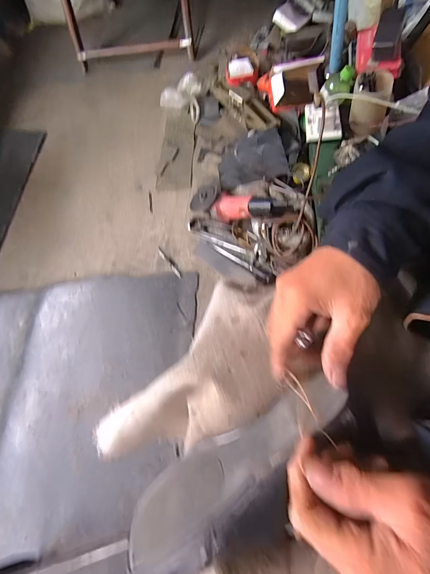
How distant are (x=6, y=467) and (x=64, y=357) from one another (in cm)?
22.4

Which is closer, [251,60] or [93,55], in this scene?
[251,60]

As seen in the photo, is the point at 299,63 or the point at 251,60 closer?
the point at 299,63

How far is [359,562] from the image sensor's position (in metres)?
0.210

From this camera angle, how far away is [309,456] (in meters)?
0.247

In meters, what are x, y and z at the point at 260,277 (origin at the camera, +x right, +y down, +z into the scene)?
(0.115, -0.033, 0.789)

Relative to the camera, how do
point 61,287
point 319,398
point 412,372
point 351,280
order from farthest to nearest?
point 61,287 > point 412,372 > point 319,398 > point 351,280

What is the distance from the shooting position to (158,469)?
0.720m

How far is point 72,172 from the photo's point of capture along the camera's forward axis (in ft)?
3.271

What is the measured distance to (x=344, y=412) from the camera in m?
0.264

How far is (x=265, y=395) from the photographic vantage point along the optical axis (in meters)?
0.313

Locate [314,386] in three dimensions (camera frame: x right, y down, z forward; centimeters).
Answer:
(8.9, 8.2, 29.4)

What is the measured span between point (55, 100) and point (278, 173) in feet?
2.904

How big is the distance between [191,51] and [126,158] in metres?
0.500

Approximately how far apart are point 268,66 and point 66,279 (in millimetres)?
964

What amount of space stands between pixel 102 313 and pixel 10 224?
0.447 metres

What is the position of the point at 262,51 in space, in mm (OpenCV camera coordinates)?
(159, -806, 946)

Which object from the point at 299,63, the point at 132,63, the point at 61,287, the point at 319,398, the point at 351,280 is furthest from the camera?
the point at 132,63

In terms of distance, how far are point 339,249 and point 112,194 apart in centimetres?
84.4

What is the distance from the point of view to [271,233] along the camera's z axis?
0.784m

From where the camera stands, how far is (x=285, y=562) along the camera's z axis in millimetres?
290

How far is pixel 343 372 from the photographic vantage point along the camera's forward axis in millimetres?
266

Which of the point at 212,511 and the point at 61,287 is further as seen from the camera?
the point at 61,287
